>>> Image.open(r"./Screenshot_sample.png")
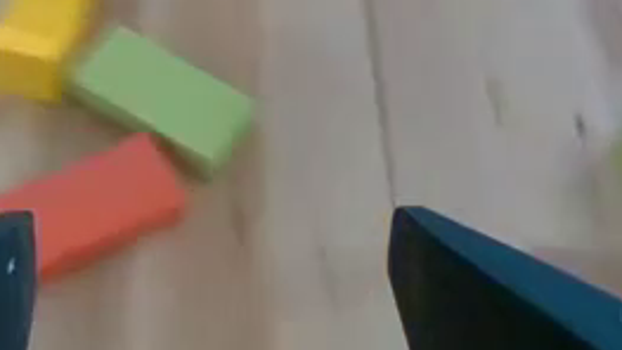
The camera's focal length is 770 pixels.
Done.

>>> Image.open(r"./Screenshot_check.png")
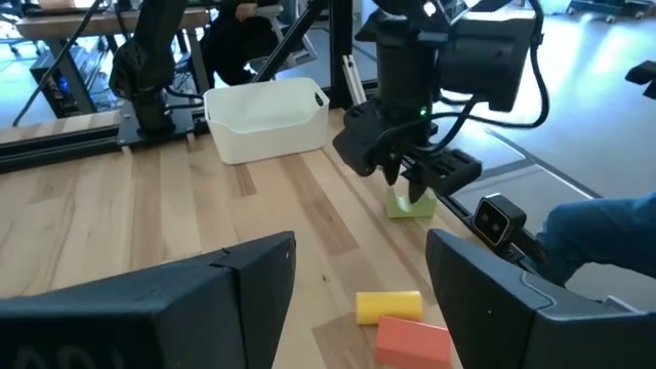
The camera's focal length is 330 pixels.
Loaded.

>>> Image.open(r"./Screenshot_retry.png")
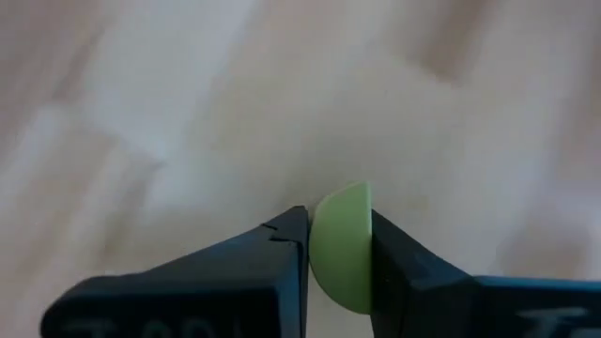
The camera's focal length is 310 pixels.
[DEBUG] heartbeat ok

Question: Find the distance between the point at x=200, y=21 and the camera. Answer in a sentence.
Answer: The z-distance from the camera to the point at x=200, y=21 is 11.0 centimetres.

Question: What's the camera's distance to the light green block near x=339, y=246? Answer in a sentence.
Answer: The light green block near x=339, y=246 sits 8.2 centimetres from the camera.

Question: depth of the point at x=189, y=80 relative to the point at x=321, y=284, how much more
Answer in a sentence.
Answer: Relative to the camera, the point at x=189, y=80 is deeper than the point at x=321, y=284 by 2.9 centimetres.

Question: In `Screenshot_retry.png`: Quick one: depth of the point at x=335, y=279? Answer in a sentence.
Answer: Seen from the camera, the point at x=335, y=279 lies at a depth of 8.0 centimetres.

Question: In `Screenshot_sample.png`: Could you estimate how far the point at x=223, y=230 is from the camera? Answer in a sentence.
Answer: Along the camera's viewing axis, the point at x=223, y=230 is 26.2 centimetres out.

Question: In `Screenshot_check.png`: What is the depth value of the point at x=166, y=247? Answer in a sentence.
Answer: From the look of it, the point at x=166, y=247 is 40.5 centimetres from the camera.

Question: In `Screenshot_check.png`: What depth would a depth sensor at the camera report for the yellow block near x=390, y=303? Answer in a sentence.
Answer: The camera sees the yellow block near x=390, y=303 at a depth of 31.1 centimetres.

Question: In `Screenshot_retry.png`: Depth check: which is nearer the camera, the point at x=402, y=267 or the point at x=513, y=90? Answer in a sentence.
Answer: Checking the point at x=402, y=267 against the point at x=513, y=90, the one with less depth is the point at x=402, y=267.

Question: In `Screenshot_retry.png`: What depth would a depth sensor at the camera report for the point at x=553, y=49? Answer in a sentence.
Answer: The scene depth at the point at x=553, y=49 is 13.2 centimetres.

